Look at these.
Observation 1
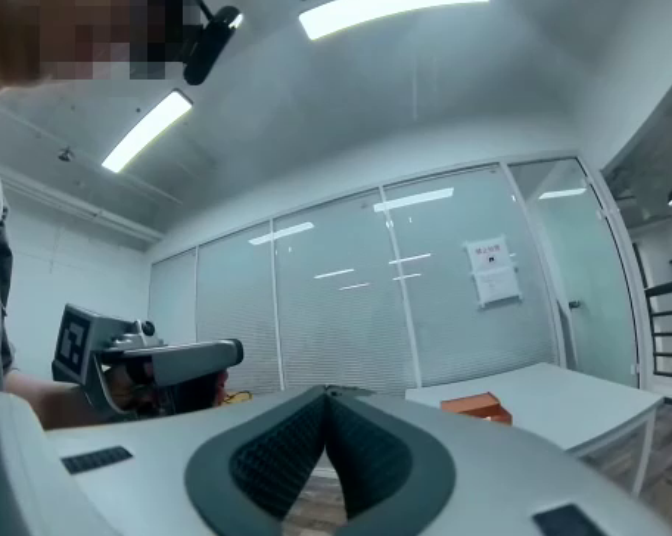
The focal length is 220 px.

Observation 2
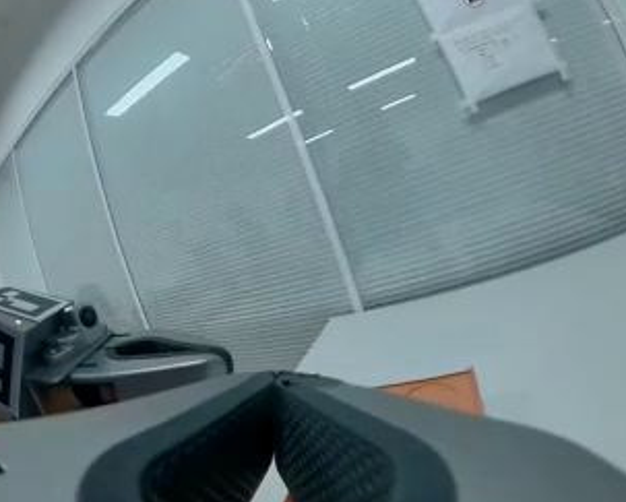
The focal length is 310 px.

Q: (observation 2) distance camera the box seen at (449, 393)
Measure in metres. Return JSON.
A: {"result_m": 0.43}
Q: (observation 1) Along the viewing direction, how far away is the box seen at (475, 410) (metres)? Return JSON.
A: {"result_m": 0.75}
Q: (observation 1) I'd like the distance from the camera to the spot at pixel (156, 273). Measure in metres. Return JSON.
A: {"result_m": 2.63}
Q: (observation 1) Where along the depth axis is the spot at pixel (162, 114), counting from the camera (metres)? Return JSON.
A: {"result_m": 1.26}
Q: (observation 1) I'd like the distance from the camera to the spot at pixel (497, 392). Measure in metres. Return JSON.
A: {"result_m": 1.00}
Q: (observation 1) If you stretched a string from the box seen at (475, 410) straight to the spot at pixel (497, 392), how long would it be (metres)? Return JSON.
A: {"result_m": 0.41}
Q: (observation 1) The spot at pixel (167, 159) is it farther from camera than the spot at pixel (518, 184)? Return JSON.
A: {"result": true}
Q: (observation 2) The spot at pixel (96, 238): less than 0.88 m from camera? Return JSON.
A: {"result": false}
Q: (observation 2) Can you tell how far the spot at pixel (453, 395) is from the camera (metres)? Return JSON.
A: {"result_m": 0.42}
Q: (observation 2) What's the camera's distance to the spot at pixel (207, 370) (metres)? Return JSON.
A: {"result_m": 0.19}
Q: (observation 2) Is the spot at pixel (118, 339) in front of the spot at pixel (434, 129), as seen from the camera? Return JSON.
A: {"result": true}
